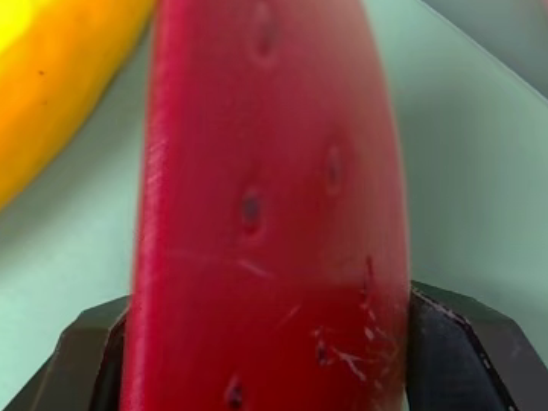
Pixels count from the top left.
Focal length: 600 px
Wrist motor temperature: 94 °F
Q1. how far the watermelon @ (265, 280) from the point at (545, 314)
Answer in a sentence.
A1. The watermelon @ (265, 280) and the point at (545, 314) sit about 7 centimetres from each other.

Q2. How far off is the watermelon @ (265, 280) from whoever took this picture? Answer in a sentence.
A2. In this image, the depth of the watermelon @ (265, 280) is roughly 6 centimetres.

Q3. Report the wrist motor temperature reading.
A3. 94 °F

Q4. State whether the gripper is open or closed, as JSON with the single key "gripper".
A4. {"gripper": "open"}

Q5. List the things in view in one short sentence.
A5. A red object with dark seed-like spots, a yellow-orange object, two dark gripper fingers and a pale green surface are in view.

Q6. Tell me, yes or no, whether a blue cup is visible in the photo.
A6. No, there isn't one.

